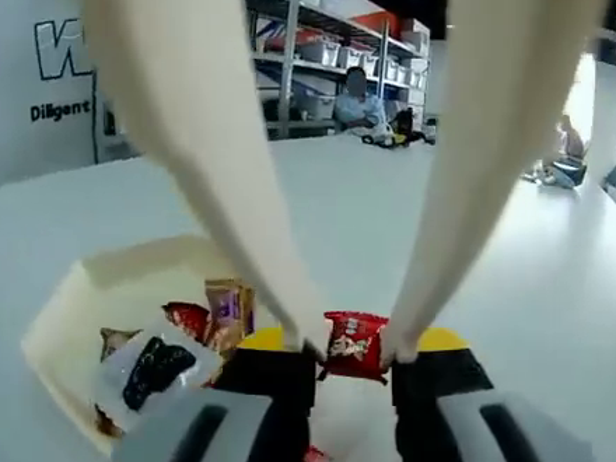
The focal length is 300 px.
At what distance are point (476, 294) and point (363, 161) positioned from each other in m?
0.58

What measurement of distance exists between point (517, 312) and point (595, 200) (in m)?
0.73

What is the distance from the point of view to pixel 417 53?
3.43m

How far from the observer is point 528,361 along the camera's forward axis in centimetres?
16.2

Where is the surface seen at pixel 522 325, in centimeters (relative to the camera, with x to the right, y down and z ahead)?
(18.1, 9.0, 19.8)

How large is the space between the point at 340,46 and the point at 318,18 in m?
0.37

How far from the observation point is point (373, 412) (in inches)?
5.83

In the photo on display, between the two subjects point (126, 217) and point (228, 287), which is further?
point (126, 217)

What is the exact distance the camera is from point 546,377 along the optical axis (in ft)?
0.47

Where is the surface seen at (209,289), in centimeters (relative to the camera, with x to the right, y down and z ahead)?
(-7.5, 4.4, 21.2)

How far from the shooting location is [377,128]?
1.08 m

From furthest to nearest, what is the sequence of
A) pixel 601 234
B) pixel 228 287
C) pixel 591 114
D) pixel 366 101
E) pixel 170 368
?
pixel 591 114 → pixel 366 101 → pixel 601 234 → pixel 228 287 → pixel 170 368

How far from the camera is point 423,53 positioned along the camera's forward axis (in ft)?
11.71

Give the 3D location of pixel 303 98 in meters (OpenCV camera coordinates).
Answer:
(-0.073, -1.265, 2.658)

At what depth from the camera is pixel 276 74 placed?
2.60m

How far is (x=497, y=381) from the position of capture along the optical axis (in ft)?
0.51

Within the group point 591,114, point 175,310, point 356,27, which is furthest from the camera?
point 591,114

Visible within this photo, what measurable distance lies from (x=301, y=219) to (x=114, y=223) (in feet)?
0.89

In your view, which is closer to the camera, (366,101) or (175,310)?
(175,310)

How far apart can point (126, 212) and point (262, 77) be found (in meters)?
2.69

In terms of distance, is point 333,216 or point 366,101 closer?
point 333,216

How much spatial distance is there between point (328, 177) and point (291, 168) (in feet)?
0.33

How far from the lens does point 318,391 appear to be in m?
0.16
